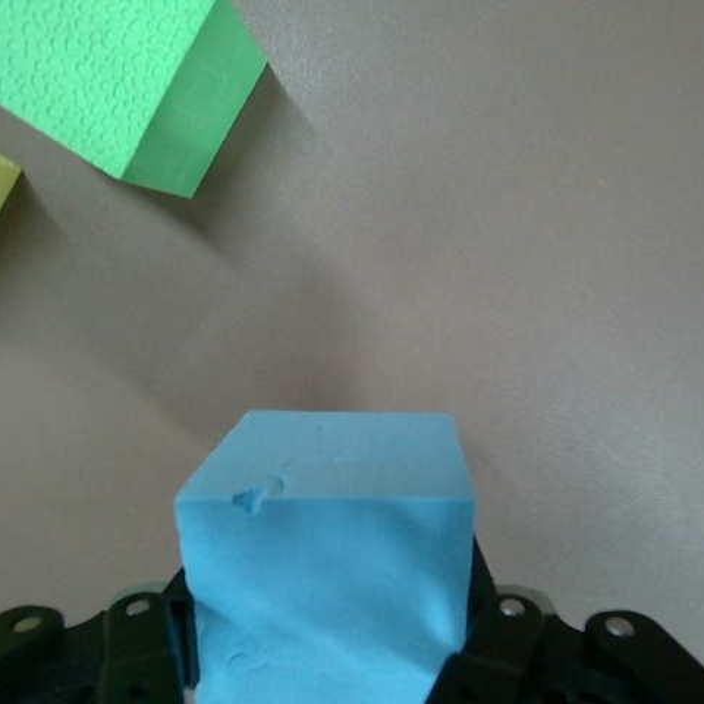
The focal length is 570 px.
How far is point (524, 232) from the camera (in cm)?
22.4
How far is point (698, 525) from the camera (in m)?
0.246
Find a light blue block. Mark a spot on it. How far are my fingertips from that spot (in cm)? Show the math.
Where the fingertips would meet: at (341, 573), depth ~ 16.4 cm
Light blue block: at (324, 524), depth ~ 11.0 cm
Forward = object depth - fingertip depth = 11.0 - 16.4 = -5.4 cm
Right of the fingertips ~ 0.0 cm
Down from the fingertips ~ -3.0 cm
Total distance = sqrt(forward**2 + right**2 + down**2) = sqrt((-5.4)**2 + 0.0**2 + (-3.0)**2) = 6.2 cm
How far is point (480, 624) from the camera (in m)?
0.109
